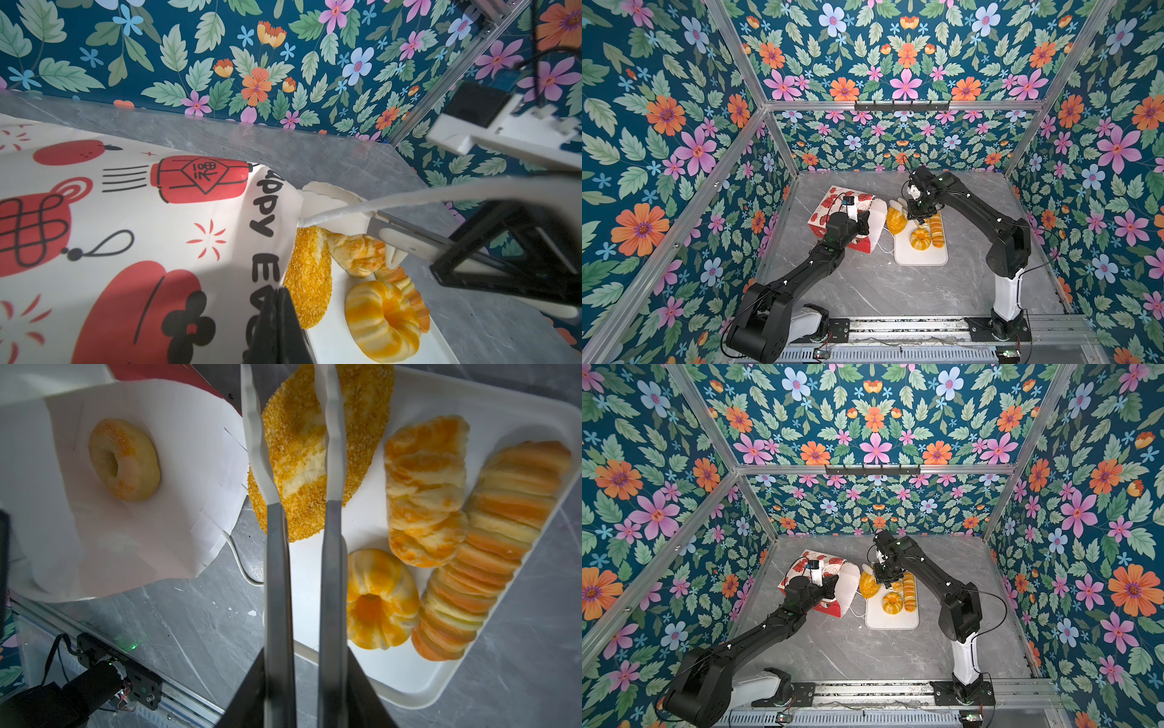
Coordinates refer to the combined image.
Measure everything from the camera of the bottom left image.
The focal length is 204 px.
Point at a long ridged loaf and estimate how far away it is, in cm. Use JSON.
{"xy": [491, 553], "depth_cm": 16.8}
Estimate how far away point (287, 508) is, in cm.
17.3
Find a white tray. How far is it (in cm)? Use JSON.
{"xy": [393, 674], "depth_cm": 24.9}
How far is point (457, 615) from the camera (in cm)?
18.6
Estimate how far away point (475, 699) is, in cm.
23.2
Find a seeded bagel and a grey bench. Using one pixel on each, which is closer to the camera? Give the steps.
Seeded bagel: pixel (124, 458), depth ~ 24.4 cm
Grey bench: pixel (188, 631), depth ~ 33.2 cm
Depths: 24.4 < 33.2
Closer: seeded bagel
